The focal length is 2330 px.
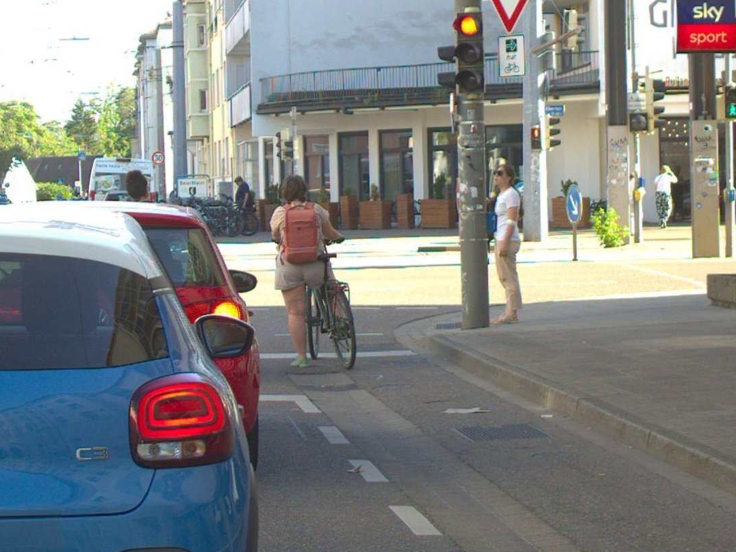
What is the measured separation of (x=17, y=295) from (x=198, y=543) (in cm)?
78

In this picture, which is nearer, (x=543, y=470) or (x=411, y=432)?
(x=543, y=470)

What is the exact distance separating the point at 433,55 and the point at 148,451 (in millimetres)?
68958

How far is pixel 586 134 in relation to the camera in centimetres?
6780

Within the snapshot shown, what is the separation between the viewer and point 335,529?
1072 centimetres

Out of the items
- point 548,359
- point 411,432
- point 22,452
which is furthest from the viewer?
point 548,359

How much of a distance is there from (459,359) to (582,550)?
10.7 meters

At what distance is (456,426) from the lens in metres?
15.4

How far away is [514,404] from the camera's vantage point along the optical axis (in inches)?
656

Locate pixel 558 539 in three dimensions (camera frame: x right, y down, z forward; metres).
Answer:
(0.85, 1.17, 10.47)

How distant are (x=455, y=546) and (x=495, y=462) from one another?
3025 mm

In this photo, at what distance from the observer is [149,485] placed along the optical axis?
5.66 m

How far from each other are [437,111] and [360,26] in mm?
5001

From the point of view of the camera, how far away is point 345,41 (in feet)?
242

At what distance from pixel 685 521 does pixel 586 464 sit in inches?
84.8

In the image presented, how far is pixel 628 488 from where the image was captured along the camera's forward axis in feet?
38.9

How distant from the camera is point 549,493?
11888 millimetres

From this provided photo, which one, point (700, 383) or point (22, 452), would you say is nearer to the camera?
point (22, 452)

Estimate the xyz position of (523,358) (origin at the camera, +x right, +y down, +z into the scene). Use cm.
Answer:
(125, 66, 1890)

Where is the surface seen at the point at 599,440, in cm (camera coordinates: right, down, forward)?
(139, 98, 1411)

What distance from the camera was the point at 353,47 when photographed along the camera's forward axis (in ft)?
242

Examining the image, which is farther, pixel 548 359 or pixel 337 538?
pixel 548 359

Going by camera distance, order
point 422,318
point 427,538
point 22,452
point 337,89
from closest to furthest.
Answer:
point 22,452
point 427,538
point 422,318
point 337,89
